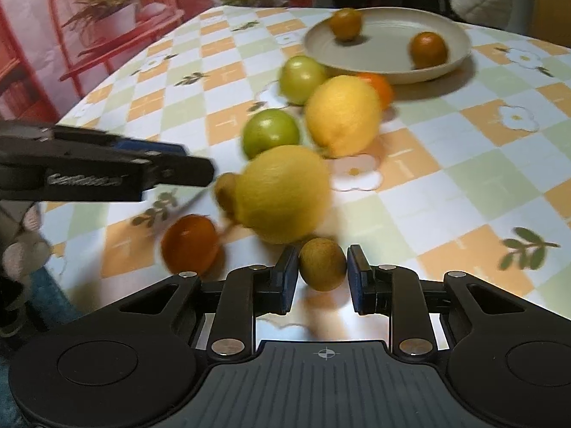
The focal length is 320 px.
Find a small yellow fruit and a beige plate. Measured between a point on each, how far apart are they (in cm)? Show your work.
Small yellow fruit: at (321, 257), depth: about 13.5 cm
Beige plate: at (381, 48), depth: about 35.7 cm
Gap in the image plane: about 20.2 cm
Depth gap = 35.7 - 13.5 = 22.2 cm
Straight-line distance = sqrt(gap in the image plane^2 + depth gap^2) = sqrt(20.2^2 + 22.2^2) = 30.0 cm
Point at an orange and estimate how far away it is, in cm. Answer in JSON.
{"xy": [428, 50], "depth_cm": 28.3}
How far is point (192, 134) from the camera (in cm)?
30.0
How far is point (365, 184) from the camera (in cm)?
22.9
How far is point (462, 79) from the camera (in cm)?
30.4
